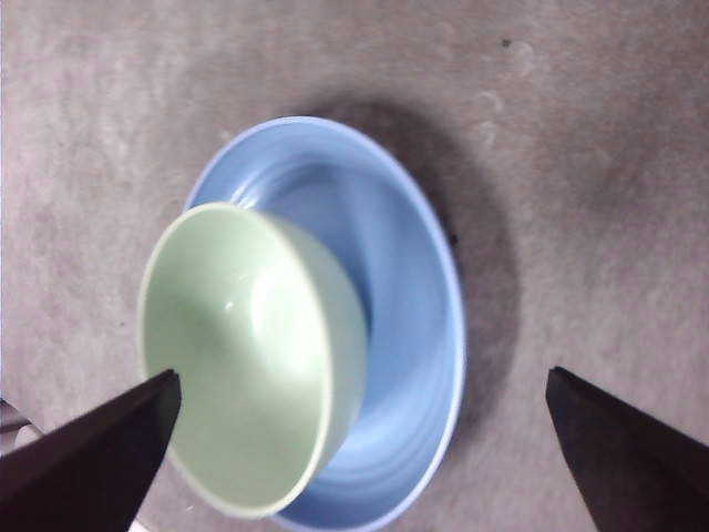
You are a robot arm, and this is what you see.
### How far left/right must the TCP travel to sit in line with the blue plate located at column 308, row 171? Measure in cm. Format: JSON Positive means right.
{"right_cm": -2.9}

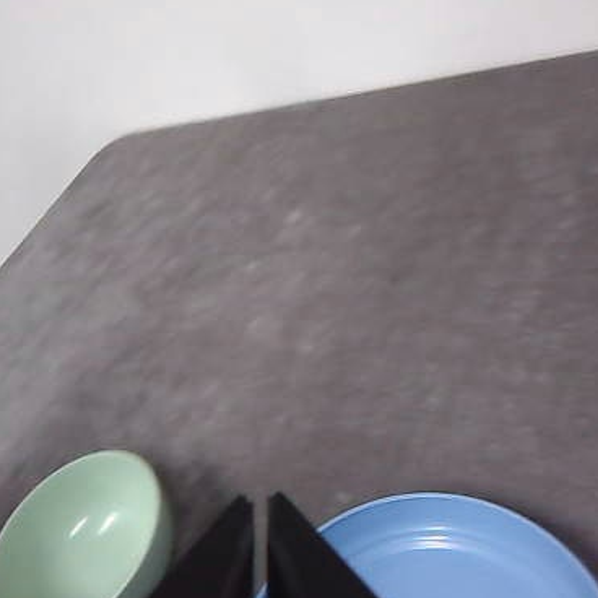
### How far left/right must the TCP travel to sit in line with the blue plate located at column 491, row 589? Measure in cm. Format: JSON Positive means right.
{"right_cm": 12.6}

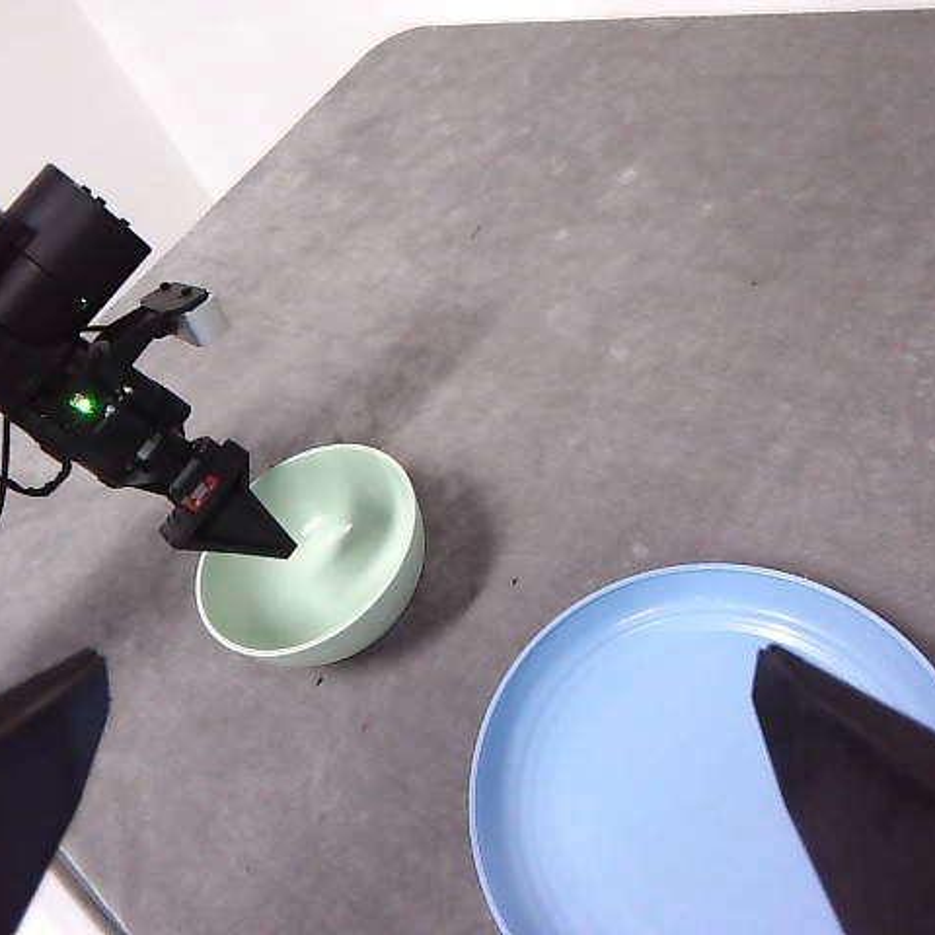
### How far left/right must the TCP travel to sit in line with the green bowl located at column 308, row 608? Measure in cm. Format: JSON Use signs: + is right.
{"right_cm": -7.3}

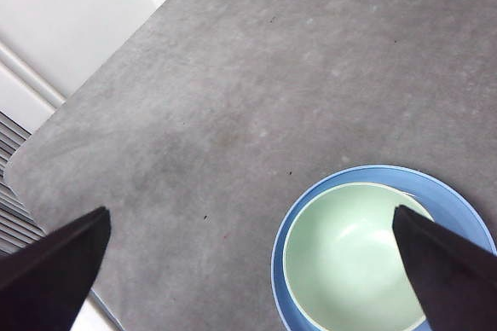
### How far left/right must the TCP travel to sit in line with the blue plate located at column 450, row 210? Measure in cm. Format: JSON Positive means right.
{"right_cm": 18.7}

